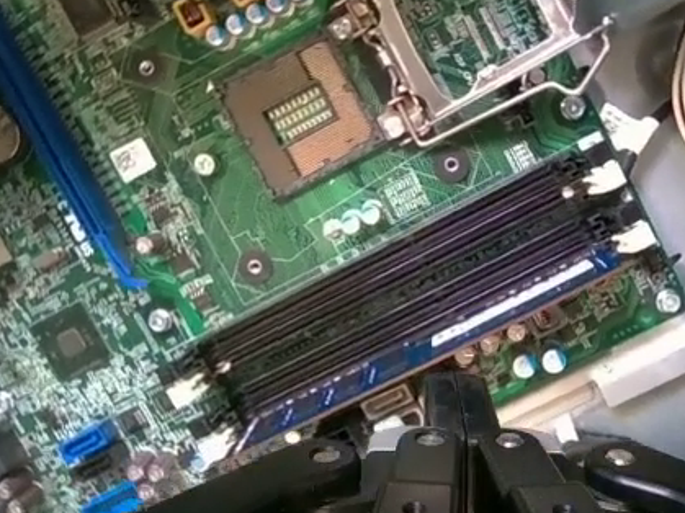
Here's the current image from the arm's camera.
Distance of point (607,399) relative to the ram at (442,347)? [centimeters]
7.3 cm.
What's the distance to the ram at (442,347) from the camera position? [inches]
7.5 in.
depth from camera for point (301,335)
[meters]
0.221 m.
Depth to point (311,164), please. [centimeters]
21.2 cm.
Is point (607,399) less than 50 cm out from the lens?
Yes.
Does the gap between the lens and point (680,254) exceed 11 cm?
Yes.
